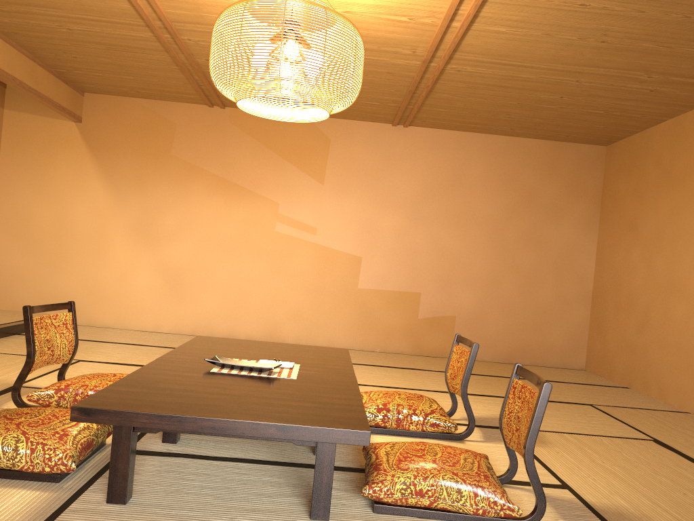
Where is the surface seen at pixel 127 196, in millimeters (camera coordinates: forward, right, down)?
(6495, -2377, -822)

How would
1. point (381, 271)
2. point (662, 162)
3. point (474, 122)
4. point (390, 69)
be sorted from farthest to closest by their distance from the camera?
1. point (381, 271)
2. point (474, 122)
3. point (662, 162)
4. point (390, 69)

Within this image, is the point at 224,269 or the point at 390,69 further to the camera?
the point at 224,269

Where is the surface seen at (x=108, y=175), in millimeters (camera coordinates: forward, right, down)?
(6486, -2571, -1048)

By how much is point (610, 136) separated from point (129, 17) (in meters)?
4.73

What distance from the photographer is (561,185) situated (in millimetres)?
6664

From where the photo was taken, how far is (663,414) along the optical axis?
15.2 ft

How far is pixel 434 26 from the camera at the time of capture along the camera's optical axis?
3886mm

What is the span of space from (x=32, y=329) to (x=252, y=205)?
11.9 ft

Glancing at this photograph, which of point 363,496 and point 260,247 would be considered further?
point 260,247

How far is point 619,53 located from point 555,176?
8.78 feet

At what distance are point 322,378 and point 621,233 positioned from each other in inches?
177

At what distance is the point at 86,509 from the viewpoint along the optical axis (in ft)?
6.66

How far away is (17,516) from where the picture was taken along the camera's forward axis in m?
1.93

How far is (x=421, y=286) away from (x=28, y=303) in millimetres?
4252

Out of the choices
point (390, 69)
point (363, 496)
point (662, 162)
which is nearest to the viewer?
point (363, 496)

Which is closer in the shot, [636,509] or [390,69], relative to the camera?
[636,509]

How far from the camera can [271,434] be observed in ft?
6.57

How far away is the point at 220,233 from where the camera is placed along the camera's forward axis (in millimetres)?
6539

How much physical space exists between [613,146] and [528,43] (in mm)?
2990

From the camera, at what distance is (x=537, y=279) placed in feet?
21.9

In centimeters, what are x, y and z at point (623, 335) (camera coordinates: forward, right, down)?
(593, 272, 62)

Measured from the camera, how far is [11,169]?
6449mm
